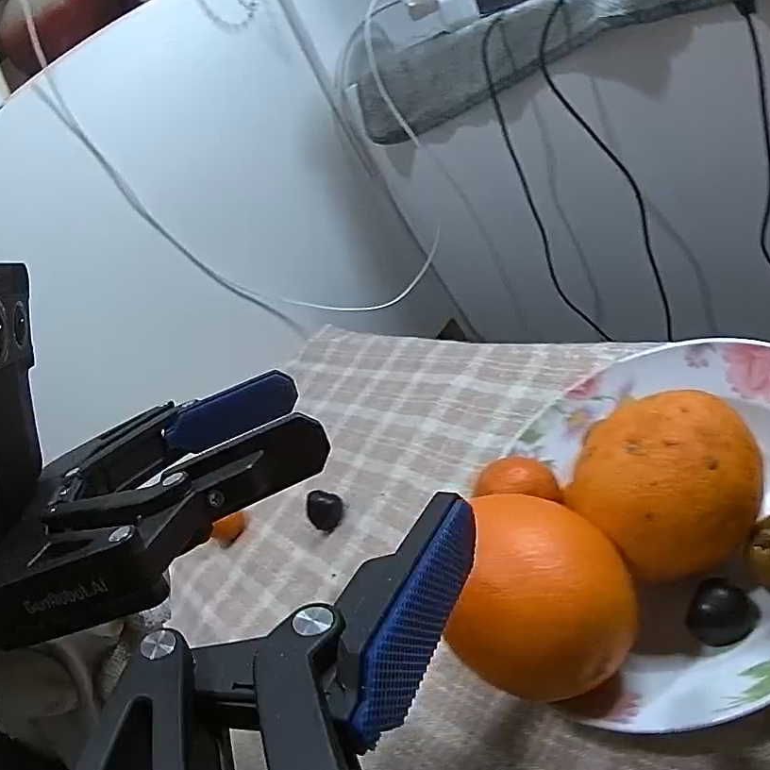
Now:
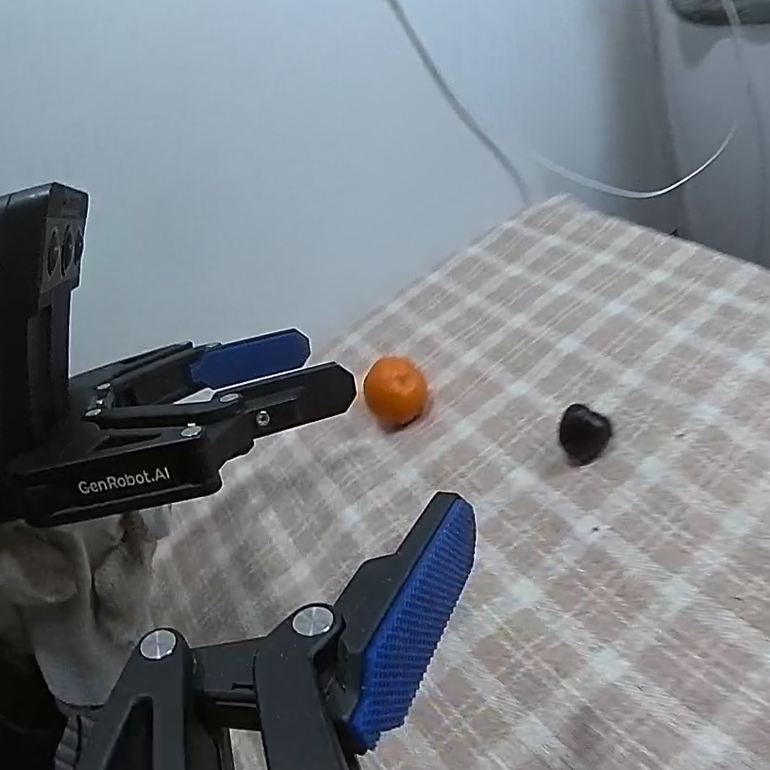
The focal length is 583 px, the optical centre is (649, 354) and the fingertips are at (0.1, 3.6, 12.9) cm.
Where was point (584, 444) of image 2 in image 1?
[325, 519]
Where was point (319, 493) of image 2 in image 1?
[190, 601]
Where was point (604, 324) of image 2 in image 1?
[344, 425]
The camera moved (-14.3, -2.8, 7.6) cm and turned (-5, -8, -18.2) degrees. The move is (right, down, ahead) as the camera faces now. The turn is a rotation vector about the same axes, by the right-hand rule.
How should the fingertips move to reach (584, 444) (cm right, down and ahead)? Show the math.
Same point in image 1: (325, 519)
Lens distortion: too large to triangulate
Depth by eye: about 26.3 cm
Right of the camera: about -3.0 cm
Down from the camera: about 4.2 cm
Offset = (right, down, depth) - fingertips = (-3.0, 4.2, 26.3) - (0.1, 3.6, 12.9) = (-3.1, 0.6, 13.4) cm
Would closing now pinch that exact spot? no
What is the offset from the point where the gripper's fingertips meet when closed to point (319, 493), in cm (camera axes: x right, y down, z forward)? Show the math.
Same point in image 1: (190, 601)
Lens distortion: too large to triangulate
Depth by eye: about 27.0 cm
Right of the camera: about -17.7 cm
Down from the camera: about 7.5 cm
Offset = (right, down, depth) - fingertips = (-17.7, 7.5, 27.0) - (0.1, 3.6, 12.9) = (-17.8, 3.9, 14.1) cm
Would closing now pinch that exact spot? no
